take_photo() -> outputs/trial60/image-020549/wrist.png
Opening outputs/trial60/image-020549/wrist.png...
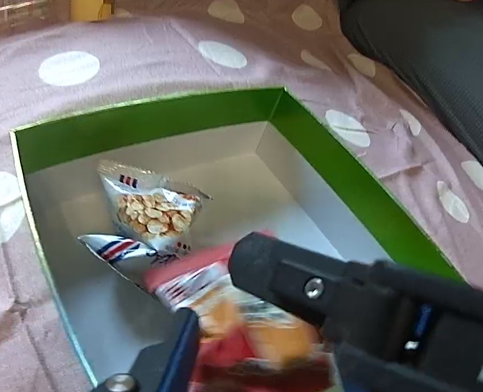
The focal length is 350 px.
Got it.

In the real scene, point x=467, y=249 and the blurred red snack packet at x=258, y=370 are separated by 362 millimeters, point to point.
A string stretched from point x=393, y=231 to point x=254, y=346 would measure 142 millimeters.
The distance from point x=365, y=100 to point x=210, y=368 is 506 millimeters.
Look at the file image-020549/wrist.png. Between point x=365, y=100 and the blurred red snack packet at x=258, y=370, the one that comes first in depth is the blurred red snack packet at x=258, y=370.
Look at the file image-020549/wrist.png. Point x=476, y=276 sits 333 millimeters from the camera.
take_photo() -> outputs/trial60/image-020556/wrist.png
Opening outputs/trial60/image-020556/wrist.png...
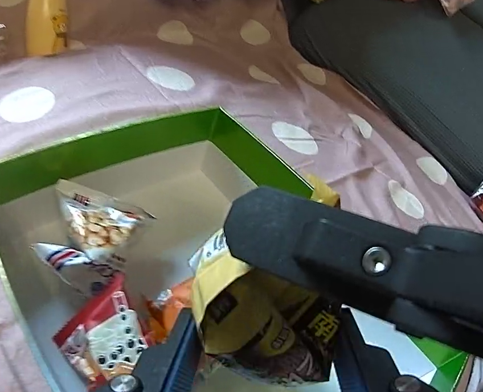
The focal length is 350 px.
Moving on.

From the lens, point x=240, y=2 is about 659 millimeters away.
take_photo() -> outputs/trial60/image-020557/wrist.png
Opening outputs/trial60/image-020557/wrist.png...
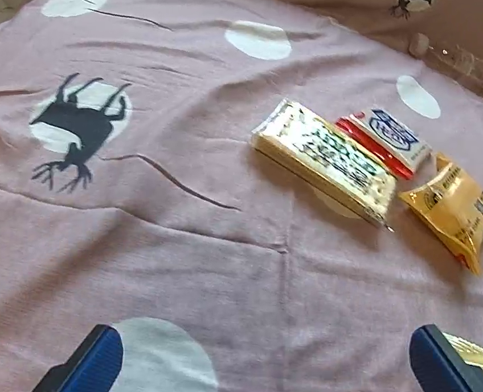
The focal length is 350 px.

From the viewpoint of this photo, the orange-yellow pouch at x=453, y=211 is 220 millimeters away.
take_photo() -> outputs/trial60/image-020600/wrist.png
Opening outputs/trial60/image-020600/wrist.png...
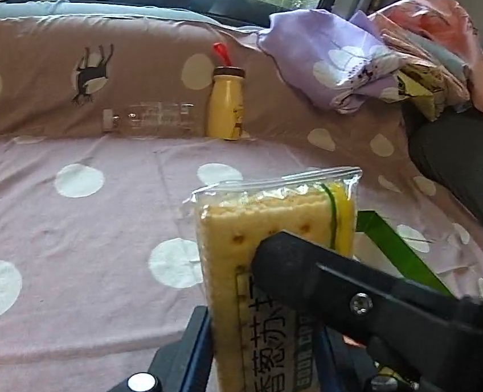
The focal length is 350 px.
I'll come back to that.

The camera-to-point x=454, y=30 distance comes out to 754 millimeters.
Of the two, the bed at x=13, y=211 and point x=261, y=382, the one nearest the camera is point x=261, y=382.
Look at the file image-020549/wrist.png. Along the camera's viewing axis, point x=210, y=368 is 122 millimeters out.
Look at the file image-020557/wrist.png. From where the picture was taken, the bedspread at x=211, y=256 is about 187 millimeters away.
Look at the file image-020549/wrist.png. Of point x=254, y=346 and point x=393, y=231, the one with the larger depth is point x=393, y=231.
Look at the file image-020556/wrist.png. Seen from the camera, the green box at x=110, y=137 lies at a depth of 237 millimeters.
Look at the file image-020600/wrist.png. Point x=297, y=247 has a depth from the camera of 92 millimeters.
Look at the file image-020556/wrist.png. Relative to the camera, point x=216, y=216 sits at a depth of 302 millimeters.
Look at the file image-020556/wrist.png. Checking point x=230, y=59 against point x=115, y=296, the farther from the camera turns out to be point x=230, y=59.
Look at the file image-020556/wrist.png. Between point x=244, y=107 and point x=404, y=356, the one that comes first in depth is point x=404, y=356.
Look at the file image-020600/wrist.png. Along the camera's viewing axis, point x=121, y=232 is 380 millimeters out.
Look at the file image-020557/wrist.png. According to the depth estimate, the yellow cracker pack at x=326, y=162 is 232 millimeters from the camera.
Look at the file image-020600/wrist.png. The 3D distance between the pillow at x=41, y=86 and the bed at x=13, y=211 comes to 282 millimeters.
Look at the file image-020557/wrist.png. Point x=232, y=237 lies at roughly 198 millimeters from the camera.
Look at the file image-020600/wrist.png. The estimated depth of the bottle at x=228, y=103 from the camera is 644 millimeters.
